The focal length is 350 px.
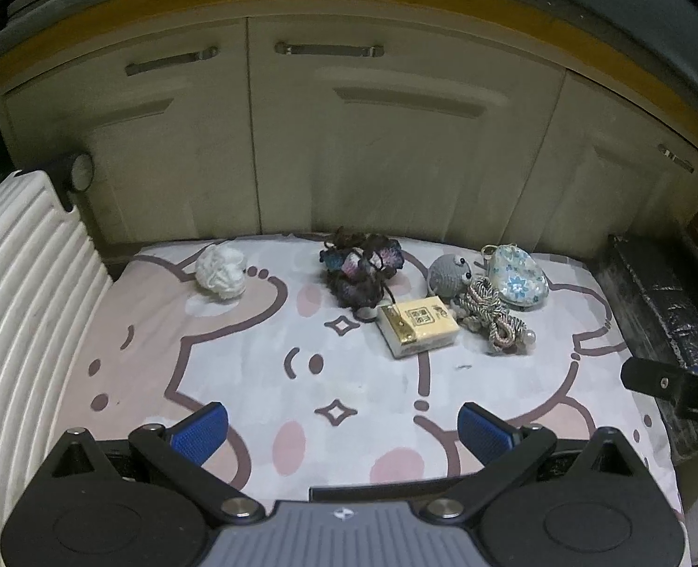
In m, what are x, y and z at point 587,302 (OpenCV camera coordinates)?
(0.355, 0.018, 0.431)

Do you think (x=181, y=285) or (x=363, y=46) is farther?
(x=181, y=285)

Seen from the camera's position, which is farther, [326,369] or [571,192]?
[571,192]

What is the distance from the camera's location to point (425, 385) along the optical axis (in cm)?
31.8

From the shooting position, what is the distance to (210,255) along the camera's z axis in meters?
0.367

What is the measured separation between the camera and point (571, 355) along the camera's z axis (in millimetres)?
359

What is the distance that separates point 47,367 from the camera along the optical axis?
0.258m

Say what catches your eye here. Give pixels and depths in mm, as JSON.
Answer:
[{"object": "yellow box", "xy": [417, 325], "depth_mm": 337}, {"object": "cartoon-print mat", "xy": [259, 357], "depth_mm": 325}]

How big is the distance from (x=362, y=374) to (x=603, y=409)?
0.291m

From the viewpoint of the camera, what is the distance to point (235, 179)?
393 mm

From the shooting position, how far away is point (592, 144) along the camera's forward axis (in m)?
0.351

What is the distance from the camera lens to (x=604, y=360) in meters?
0.357

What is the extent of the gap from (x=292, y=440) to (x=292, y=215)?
10.99 inches

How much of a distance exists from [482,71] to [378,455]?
391 mm

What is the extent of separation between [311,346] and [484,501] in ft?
0.952

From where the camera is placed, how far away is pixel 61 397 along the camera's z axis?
272 millimetres

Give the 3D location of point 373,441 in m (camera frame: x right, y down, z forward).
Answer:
(0.021, 0.133, 0.273)

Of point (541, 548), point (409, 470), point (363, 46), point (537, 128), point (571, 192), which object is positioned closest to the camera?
point (541, 548)
